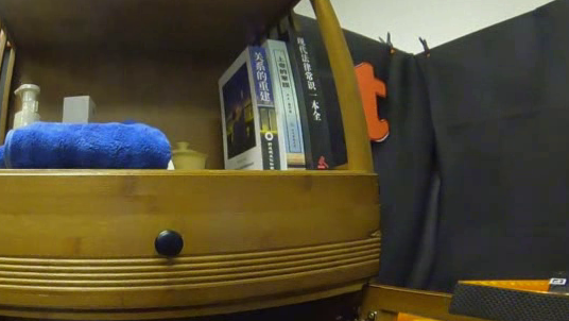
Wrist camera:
Query: How far away does the folded blue towel at 82,145 sit from the point where this was shot? Round it. Don't use digits.
Result: twenty-eight centimetres
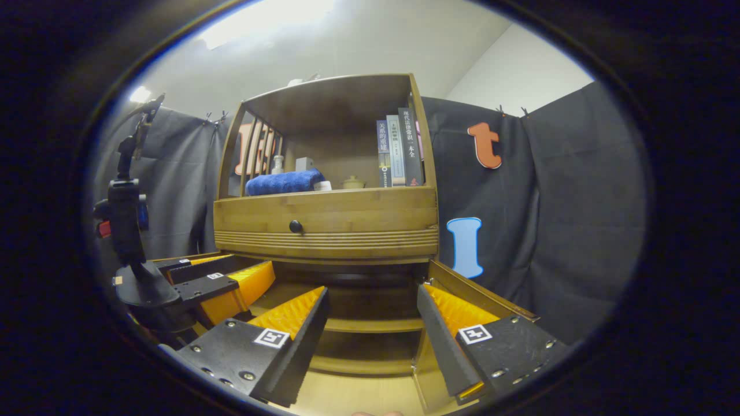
Query: How far away does the point at 393,329 sit from the point where this was shot? Round it. Don't use digits.
Result: thirty-eight centimetres
